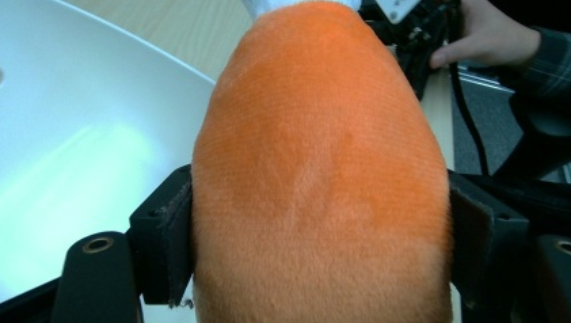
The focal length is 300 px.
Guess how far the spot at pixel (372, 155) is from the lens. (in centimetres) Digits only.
6.6
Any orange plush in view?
Yes
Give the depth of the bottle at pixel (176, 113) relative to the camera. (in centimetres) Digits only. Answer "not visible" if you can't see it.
not visible
